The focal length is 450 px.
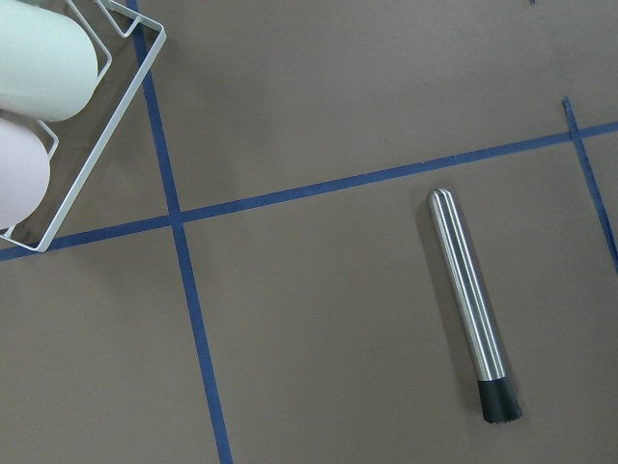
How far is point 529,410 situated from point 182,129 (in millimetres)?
403

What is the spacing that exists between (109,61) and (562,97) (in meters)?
0.441

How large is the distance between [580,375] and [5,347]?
1.649 feet

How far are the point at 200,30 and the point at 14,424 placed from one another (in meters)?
0.372

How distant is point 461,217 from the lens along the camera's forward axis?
1.395ft

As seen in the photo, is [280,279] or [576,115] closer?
[280,279]

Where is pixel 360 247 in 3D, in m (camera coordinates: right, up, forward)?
(0.047, -0.012, 0.409)

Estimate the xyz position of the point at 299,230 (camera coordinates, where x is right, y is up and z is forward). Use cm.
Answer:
(-0.9, 0.4, 40.4)

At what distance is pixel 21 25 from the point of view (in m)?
0.259

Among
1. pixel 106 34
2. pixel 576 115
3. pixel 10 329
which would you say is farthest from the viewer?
pixel 576 115

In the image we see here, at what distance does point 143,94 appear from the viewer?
0.405 m

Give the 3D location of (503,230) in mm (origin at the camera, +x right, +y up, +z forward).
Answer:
(185, 4, 429)

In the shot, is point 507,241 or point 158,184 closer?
point 158,184

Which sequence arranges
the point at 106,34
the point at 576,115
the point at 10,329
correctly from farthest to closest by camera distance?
1. the point at 576,115
2. the point at 106,34
3. the point at 10,329

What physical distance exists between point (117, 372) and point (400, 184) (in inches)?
11.66

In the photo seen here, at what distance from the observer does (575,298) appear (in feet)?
1.402

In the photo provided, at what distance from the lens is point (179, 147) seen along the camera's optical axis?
1.319 ft

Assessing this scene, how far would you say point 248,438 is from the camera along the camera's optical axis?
0.373 metres

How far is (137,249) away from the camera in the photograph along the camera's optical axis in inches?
15.13

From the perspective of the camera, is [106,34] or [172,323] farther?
[106,34]

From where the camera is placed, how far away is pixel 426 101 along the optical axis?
43.8cm

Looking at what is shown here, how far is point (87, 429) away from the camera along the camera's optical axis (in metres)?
0.359

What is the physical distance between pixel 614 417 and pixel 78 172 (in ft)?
1.748
